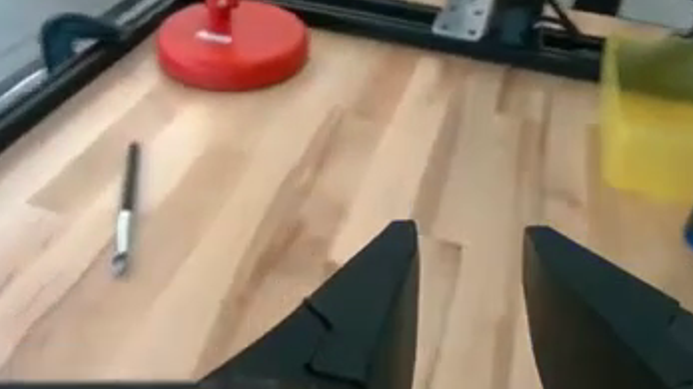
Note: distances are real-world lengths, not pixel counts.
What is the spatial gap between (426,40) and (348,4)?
11.1cm

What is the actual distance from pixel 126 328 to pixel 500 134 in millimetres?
341

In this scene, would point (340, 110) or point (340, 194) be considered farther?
point (340, 110)

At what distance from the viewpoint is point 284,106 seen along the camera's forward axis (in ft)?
1.932

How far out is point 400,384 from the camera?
0.278 ft

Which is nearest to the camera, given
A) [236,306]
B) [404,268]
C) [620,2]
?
[404,268]

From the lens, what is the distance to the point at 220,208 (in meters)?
0.485

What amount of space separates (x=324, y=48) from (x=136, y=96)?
7.65 inches

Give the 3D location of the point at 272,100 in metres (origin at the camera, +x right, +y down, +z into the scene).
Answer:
(-0.066, -0.086, 0.594)

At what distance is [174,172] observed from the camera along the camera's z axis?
0.512m

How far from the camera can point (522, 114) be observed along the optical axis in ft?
1.949

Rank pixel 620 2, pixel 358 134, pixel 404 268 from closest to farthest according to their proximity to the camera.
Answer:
pixel 404 268, pixel 358 134, pixel 620 2

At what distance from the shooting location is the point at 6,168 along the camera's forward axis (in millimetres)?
509

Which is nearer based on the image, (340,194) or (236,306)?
(236,306)

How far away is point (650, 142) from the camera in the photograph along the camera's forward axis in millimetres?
477

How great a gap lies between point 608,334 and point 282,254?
39.0 cm

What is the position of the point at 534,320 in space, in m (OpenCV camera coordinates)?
(0.029, 0.019, 0.098)

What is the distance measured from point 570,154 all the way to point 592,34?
0.242 metres

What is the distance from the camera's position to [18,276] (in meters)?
0.431

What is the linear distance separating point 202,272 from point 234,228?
0.044 meters

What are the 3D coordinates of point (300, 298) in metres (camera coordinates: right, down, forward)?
(-0.028, 0.065, 0.424)

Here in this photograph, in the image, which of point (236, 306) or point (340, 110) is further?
point (340, 110)

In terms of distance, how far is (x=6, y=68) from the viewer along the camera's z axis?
2.170m
